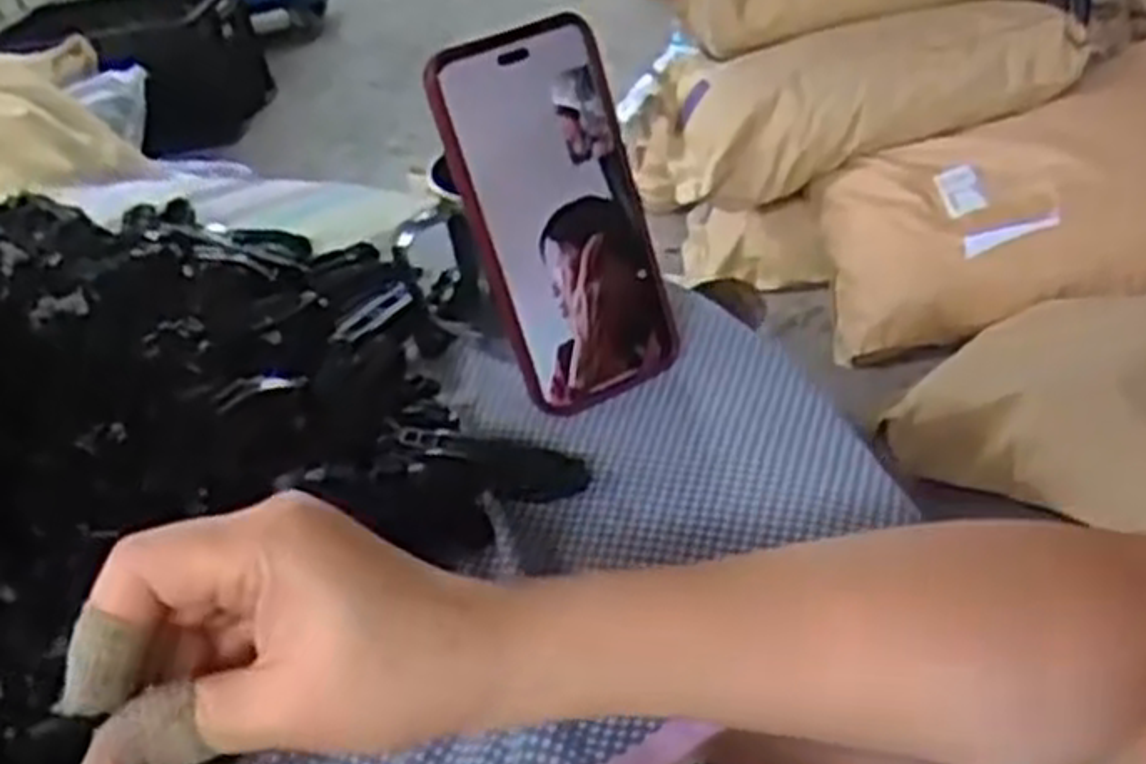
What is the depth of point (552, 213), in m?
0.51
